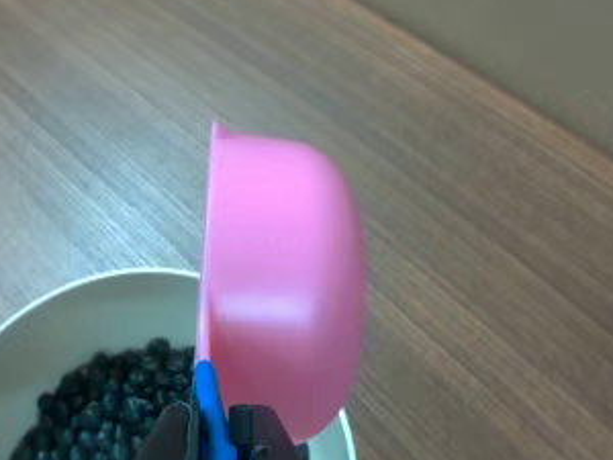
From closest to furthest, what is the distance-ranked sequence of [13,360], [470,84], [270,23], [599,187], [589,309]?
[13,360]
[589,309]
[599,187]
[470,84]
[270,23]

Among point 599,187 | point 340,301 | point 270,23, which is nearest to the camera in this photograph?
point 340,301

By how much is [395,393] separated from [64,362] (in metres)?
0.168

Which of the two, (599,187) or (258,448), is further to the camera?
(599,187)

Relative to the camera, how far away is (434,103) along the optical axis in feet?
1.472

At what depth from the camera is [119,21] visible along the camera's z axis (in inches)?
19.97

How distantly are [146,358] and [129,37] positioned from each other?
290mm

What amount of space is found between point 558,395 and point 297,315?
26.7 cm

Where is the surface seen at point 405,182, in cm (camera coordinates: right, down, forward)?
(6.0, -2.9, 41.9)

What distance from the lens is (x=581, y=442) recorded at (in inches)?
13.39

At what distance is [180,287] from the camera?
0.283 m

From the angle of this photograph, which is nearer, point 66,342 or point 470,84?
point 66,342

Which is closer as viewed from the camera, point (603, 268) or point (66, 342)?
point (66, 342)

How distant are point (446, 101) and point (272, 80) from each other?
0.119 meters

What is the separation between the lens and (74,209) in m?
0.419

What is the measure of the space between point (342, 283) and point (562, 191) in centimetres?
31.6

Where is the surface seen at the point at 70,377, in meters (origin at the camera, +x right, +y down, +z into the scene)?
(-0.110, 0.069, 0.301)

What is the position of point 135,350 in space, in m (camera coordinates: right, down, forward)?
(-0.082, 0.058, 0.313)

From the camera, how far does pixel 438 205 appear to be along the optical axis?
0.409 m

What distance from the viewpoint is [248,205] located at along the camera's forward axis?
12.9cm

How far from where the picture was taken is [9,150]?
0.446 m

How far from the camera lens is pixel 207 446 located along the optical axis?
8.5cm

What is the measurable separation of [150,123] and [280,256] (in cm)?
35.2
